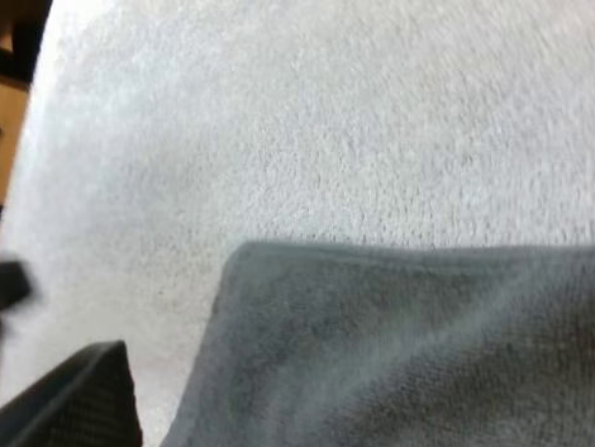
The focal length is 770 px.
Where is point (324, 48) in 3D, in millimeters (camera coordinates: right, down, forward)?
(12, -78, 342)

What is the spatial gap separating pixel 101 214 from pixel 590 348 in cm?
33.8

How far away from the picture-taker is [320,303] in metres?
0.304

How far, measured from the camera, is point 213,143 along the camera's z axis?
1.305 ft

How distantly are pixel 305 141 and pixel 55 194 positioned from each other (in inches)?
10.68

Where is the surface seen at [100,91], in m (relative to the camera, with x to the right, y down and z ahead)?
(-0.131, -0.088, 0.528)

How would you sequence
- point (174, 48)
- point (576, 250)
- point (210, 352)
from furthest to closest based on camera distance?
1. point (174, 48)
2. point (210, 352)
3. point (576, 250)

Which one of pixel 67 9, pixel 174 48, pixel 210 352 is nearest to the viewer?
pixel 210 352

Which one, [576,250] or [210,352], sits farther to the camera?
[210,352]

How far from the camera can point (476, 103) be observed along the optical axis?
265mm

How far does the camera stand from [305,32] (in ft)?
1.171

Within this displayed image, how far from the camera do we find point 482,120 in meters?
0.262

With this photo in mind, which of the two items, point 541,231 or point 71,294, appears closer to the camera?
point 541,231

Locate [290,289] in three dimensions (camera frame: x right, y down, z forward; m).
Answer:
(-0.003, 0.027, 0.320)

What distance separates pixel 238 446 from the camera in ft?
1.054

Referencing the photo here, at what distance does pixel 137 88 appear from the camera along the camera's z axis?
484 mm

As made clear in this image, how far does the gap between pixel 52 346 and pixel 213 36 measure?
0.216 m

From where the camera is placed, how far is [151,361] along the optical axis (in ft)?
1.287

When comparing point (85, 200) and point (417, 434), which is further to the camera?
point (85, 200)

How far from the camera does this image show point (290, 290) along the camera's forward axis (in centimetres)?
31.9

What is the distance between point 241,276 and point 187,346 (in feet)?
0.157

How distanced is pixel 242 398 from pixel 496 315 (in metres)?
0.134

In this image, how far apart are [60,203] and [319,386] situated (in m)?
0.307
